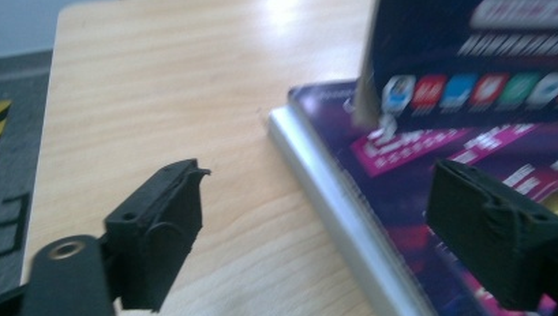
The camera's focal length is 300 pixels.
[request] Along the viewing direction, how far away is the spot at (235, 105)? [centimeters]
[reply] about 23.1cm
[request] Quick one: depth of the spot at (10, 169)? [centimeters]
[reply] about 90.5cm
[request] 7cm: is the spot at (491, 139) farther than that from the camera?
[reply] yes
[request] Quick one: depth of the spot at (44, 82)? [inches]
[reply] about 46.6in
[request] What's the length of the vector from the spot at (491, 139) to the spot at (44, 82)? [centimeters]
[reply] about 150.0cm
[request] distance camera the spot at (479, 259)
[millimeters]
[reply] about 72mm
